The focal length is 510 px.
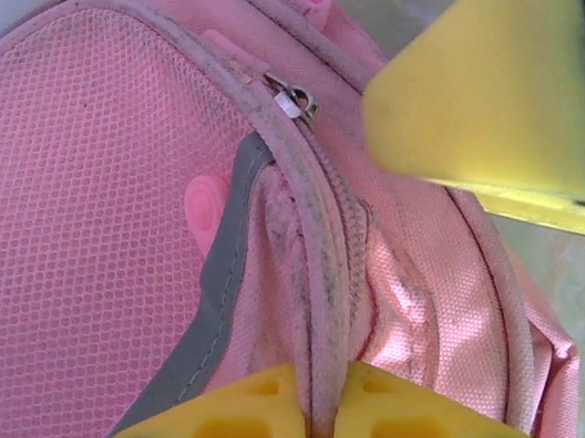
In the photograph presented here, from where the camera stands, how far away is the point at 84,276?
0.402 feet

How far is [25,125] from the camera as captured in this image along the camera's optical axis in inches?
5.17

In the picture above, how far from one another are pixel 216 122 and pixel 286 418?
0.070 metres

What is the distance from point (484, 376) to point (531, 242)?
16.3cm

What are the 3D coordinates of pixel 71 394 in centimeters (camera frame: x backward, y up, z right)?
(-11.9, -4.0, -5.1)

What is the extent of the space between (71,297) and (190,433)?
0.066m

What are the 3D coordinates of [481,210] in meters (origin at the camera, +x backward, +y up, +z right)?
(-0.120, 0.002, 0.046)

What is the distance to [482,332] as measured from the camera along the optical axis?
11.1cm

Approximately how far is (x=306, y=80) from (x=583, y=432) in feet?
0.709

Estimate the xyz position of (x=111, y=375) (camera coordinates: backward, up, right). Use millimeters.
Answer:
(-119, -36, -42)

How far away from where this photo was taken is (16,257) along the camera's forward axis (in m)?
0.125

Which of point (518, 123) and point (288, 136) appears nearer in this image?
point (518, 123)

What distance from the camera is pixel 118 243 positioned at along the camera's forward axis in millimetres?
124

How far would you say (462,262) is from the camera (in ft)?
0.369

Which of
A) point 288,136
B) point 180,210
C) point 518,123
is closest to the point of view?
point 518,123

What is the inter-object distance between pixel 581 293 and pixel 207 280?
0.707 feet

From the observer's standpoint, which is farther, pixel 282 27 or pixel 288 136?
pixel 282 27

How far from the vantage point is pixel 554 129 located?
6.1cm

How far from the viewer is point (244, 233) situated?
98mm

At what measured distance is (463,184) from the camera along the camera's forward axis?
73mm

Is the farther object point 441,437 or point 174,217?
point 174,217

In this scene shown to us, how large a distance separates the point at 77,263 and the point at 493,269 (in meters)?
0.098

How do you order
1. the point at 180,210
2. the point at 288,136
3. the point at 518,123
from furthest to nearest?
the point at 180,210, the point at 288,136, the point at 518,123
